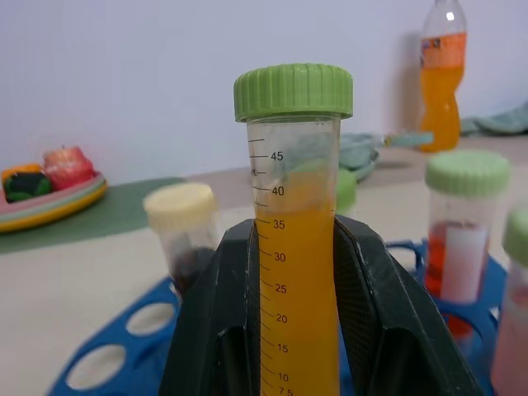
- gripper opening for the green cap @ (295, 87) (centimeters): 1.1
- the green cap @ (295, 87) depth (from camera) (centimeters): 7.8
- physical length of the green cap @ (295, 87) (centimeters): 3.1
